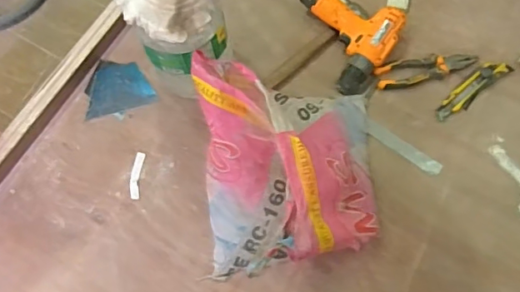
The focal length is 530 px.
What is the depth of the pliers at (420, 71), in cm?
99.0
